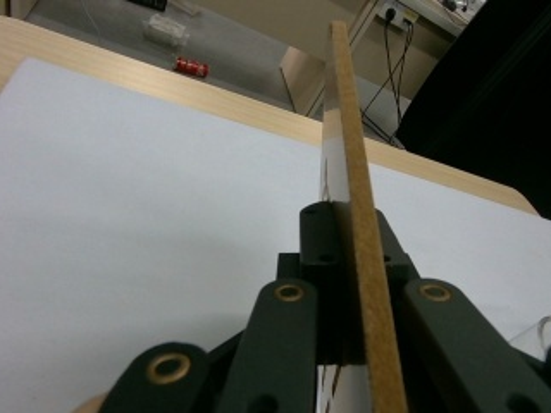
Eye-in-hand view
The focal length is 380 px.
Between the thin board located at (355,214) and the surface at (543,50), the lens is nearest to the thin board located at (355,214).
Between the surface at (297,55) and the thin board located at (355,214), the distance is 2.134 metres.
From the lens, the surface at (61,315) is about 0.180 metres away.
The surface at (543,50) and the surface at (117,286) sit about 1.566 metres from each other.
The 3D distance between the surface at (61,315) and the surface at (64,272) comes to 0.023 metres.
